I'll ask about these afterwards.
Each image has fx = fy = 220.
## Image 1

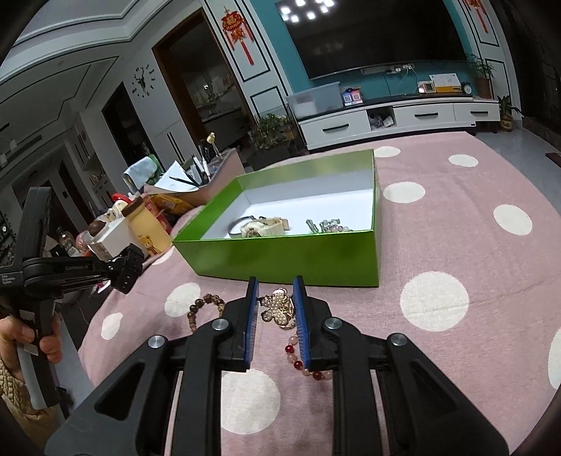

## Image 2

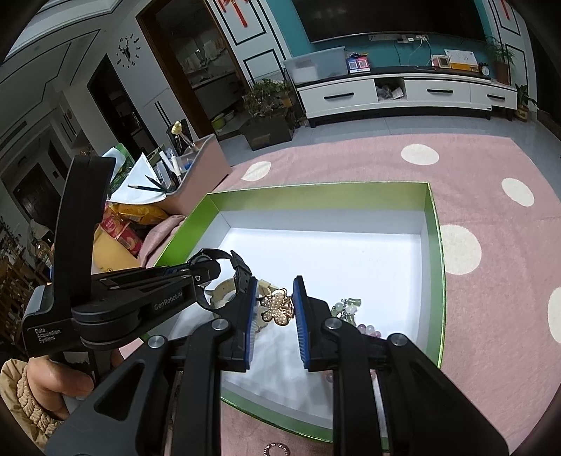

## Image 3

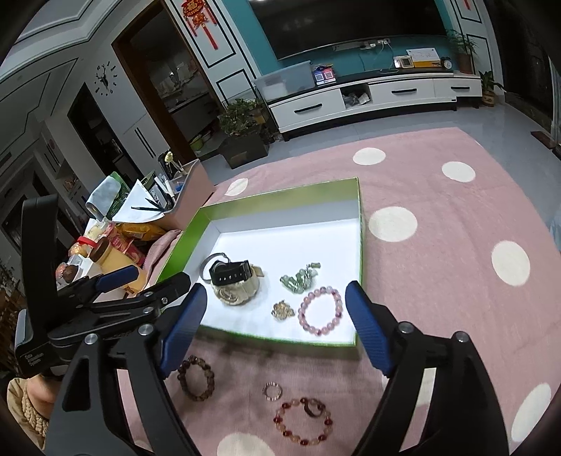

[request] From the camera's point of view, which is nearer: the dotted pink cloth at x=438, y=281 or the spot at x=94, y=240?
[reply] The dotted pink cloth at x=438, y=281.
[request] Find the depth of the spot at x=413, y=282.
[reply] 207 mm.
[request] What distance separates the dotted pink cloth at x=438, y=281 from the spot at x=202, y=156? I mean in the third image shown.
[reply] 2993 mm.
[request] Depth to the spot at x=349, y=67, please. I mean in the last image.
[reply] 1467 mm.
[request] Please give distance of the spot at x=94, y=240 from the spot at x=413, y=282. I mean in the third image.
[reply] 797 mm.
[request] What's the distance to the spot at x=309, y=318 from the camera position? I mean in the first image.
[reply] 81 mm.
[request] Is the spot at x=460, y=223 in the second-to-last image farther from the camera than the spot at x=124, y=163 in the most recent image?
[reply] No.
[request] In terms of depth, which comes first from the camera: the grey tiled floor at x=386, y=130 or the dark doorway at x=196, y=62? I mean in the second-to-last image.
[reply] The grey tiled floor.
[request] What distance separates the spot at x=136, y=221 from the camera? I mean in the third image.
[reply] 418 mm.
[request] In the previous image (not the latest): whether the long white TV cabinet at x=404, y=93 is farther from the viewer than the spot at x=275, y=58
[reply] No.
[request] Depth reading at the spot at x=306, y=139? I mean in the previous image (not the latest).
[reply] 1555 mm.
